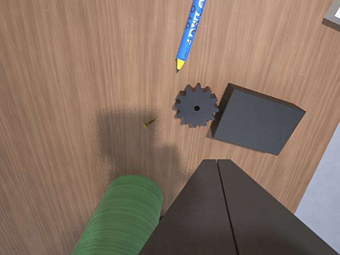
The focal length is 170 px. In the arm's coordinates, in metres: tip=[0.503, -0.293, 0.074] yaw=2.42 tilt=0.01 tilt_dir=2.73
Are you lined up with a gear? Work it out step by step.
Gear: at (196, 100)
Going straight down, the gripper lands at: (201, 93)
Error right in the image ≈ -0.006 m
Error up in the image ≈ -0.008 m
Image right, in the arm's axes = (cos(yaw), sin(yaw)) = (cos(2.42), sin(2.42)) = (-0.751, 0.661)
Image up, in the arm's axes = (-sin(yaw), cos(yaw)) = (-0.661, -0.751)
Move = error right × image right + error up × image up = -0.006 × (-0.751, 0.661) + (-0.008) × (-0.661, -0.751) = (0.010, 0.002) m
Goal = tip + move = (0.503, -0.293) + (0.010, 0.002) = (0.513, -0.291) m
Length of the move = √(0.010² + 0.002²) = 0.010 m
Lined up (within 0.02 m)? 0.010 < 0.02, so yes
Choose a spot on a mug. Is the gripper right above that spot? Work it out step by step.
Mug: at (122, 218)
Going straight down, the gripper lands at: (201, 93)
Error right in the image ≈ -0.092 m
Error up in the image ≈ -0.132 m
Image right, in the arm's axes = (cos(yaw), sin(yaw)) = (cos(2.42), sin(2.42)) = (-0.751, 0.661)
Image up, in the arm's axes = (-sin(yaw), cos(yaw)) = (-0.661, -0.751)
Move = error right × image right + error up × image up = -0.092 × (-0.751, 0.661) + (-0.132) × (-0.661, -0.751) = (0.156, 0.038) m
Goal = tip + move = (0.503, -0.293) + (0.156, 0.038) = (0.659, -0.255) m
Length of the move = √(0.156² + 0.038²) = 0.161 m
Lined up (within 0.02 m)? 0.161 ≥ 0.02, so no
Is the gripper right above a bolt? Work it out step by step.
Bolt: at (146, 124)
Going straight down, the gripper lands at: (201, 93)
Error right in the image ≈ -0.068 m
Error up in the image ≈ -0.044 m
Image right, in the arm's axes = (cos(yaw), sin(yaw)) = (cos(2.42), sin(2.42)) = (-0.751, 0.661)
Image up, in the arm's axes = (-sin(yaw), cos(yaw)) = (-0.661, -0.751)
Move = error right × image right + error up × image up = -0.068 × (-0.751, 0.661) + (-0.044) × (-0.661, -0.751) = (0.080, -0.012) m
Goal = tip + move = (0.503, -0.293) + (0.080, -0.012) = (0.583, -0.305) m
Length of the move = √(0.080² + (-0.012)²) = 0.081 m
Lined up (within 0.02 m)? 0.081 ≥ 0.02, so no
